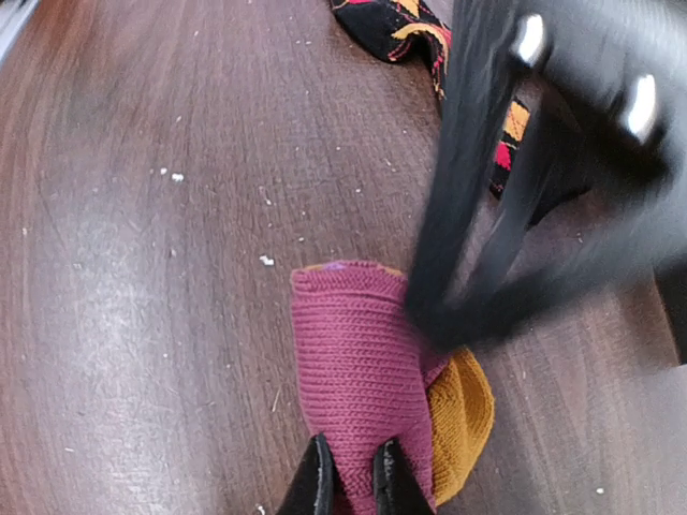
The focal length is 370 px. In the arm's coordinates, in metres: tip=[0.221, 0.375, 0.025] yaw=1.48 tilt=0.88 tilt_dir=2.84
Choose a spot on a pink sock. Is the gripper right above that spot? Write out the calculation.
Pink sock: pixel (366, 370)
Going straight down, the gripper lands at: (354, 449)
Offset right in the picture ≈ -0.003 m
Offset up in the picture ≈ 0.021 m
Picture right, in the arm's axes = (cos(yaw), sin(yaw)) = (cos(1.48), sin(1.48)) = (0.091, 0.996)
Picture up, in the arm's axes = (-sin(yaw), cos(yaw)) = (-0.996, 0.091)
Move = offset right · picture right + offset up · picture up = -0.003 · (0.091, 0.996) + 0.021 · (-0.996, 0.091) = (-0.021, -0.001) m
New position = tip + move = (0.221, 0.375) + (-0.021, -0.001) = (0.200, 0.374) m
Length of the move = √((-0.021)² + (-0.001)²) = 0.021 m
Lined up (within 0.02 m)? 0.021 ≥ 0.02, so no
